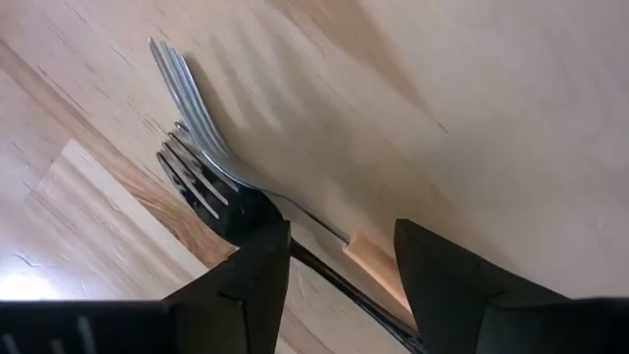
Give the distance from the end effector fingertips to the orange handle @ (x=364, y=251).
2.0 cm.

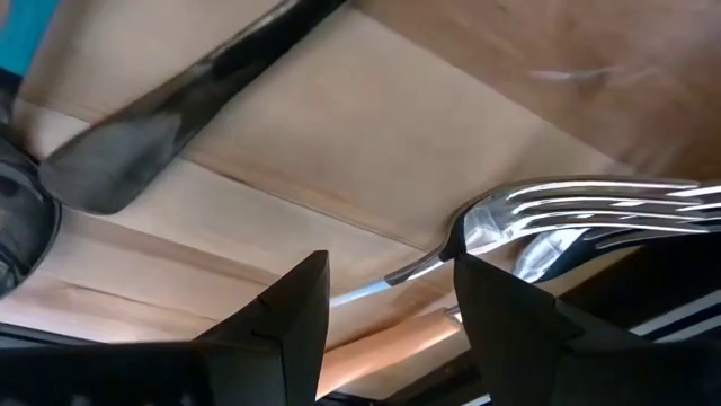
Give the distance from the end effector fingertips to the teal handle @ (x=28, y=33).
10.0 cm.

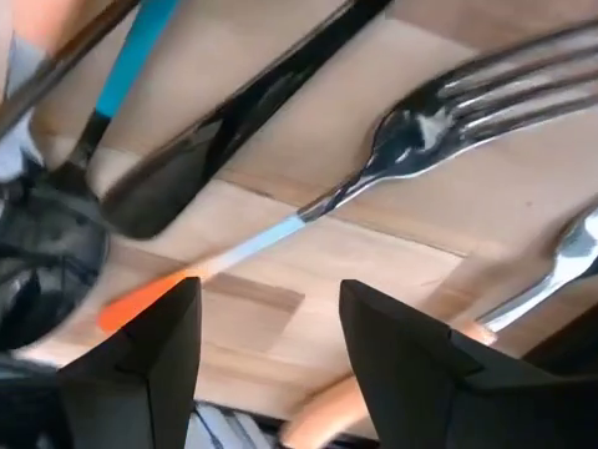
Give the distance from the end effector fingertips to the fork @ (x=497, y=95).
6.9 cm.

